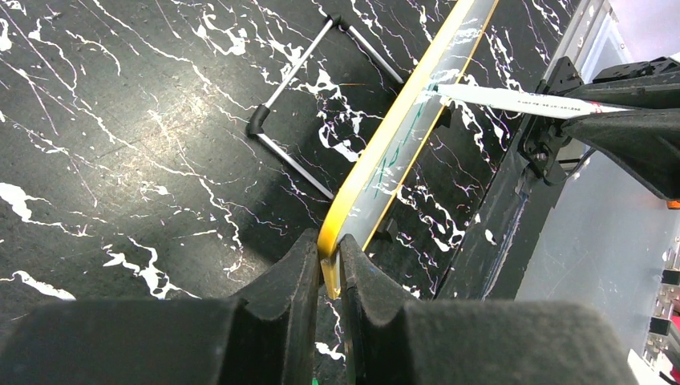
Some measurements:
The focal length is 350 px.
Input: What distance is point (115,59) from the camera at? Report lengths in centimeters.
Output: 24.5 cm.
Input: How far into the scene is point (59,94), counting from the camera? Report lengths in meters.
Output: 0.229 m.
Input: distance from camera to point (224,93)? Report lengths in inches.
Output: 11.1 in.
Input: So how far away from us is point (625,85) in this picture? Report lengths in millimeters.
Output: 165 mm.
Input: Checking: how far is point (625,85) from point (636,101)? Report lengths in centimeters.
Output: 1.0 cm.
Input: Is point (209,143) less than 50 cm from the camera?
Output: Yes.
